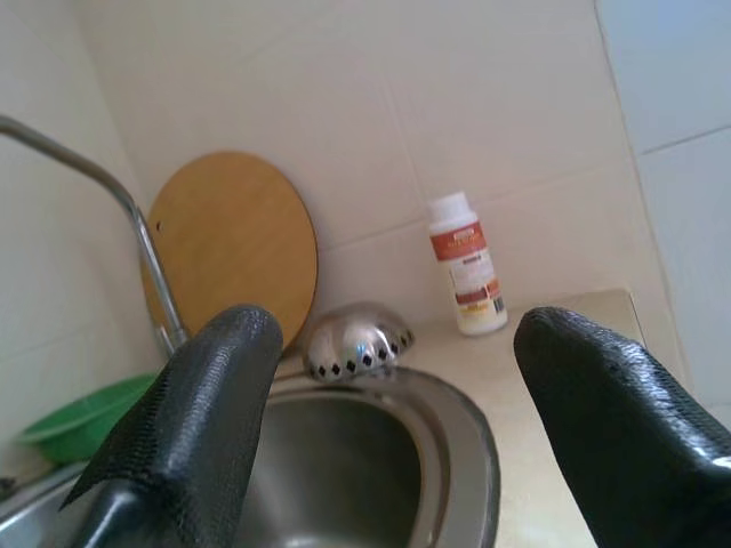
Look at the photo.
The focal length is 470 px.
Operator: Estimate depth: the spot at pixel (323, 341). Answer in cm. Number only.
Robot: 48
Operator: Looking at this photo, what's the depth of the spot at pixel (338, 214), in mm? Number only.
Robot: 560
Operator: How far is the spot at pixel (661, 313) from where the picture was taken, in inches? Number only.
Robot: 17
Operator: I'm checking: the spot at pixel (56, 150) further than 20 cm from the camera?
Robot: Yes.
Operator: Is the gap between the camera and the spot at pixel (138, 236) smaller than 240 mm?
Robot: No.
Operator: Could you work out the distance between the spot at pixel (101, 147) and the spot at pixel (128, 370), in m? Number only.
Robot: 0.32
